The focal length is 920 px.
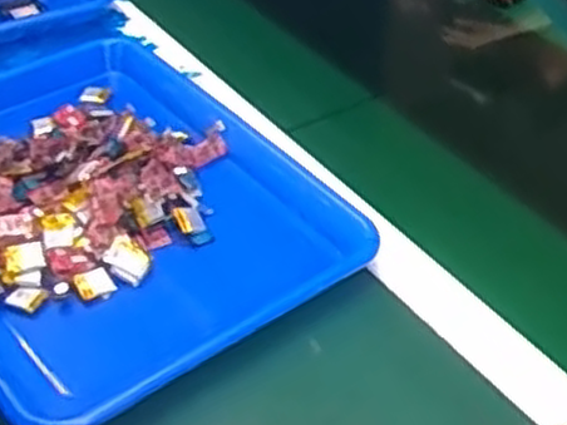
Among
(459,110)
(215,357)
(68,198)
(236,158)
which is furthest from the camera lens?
(459,110)

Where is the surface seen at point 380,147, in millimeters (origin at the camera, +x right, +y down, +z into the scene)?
(79, -53, 742)

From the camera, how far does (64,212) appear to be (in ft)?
1.936

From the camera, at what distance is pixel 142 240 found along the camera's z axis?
60.3 centimetres

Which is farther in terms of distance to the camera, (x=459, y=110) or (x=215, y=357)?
(x=459, y=110)

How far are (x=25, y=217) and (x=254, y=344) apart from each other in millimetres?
175

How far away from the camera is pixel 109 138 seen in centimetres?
64.1

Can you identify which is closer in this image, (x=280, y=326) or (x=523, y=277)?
(x=280, y=326)

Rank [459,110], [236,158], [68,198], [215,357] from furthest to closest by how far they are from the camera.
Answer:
[459,110]
[236,158]
[68,198]
[215,357]

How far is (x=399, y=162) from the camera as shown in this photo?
2.436 ft

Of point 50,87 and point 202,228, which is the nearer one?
point 202,228

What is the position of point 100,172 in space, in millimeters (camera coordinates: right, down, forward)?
(-118, -26, 607)

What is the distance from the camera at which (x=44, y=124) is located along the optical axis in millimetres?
676

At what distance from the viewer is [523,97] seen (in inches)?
55.98

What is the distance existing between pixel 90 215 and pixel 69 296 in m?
0.054

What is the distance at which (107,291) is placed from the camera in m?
0.574

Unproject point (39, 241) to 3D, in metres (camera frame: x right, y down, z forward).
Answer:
(-0.150, 0.017, 0.583)

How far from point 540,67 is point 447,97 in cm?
16.7

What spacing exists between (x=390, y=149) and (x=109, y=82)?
23.3 centimetres

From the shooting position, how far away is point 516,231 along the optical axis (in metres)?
0.713

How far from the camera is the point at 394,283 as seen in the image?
1.930 feet

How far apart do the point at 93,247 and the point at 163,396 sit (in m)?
0.126

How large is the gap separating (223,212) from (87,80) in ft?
0.603
